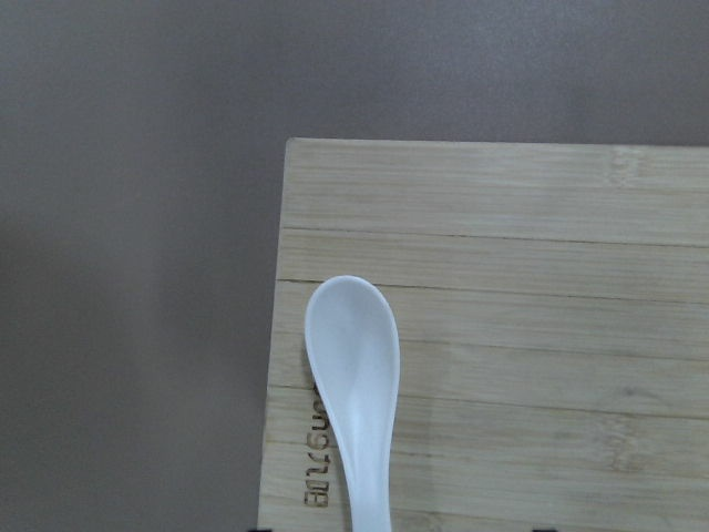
**Question:** Could you tell me how far apart the surface at x=423, y=422 and the surface at x=125, y=307 really are?
[A] 0.063 m
[B] 0.096 m
[C] 0.148 m
**Answer:** [C]

**Question:** From where this photo was taken, how far away is the surface at x=503, y=361?
[A] 0.208 m
[B] 0.065 m
[C] 0.117 m
[D] 0.370 m
**Answer:** [A]

**Question:** Checking: how far is the surface at x=455, y=459 from the surface at x=530, y=309?
[A] 0.067 m
[B] 0.122 m
[C] 0.223 m
[D] 0.037 m
**Answer:** [A]

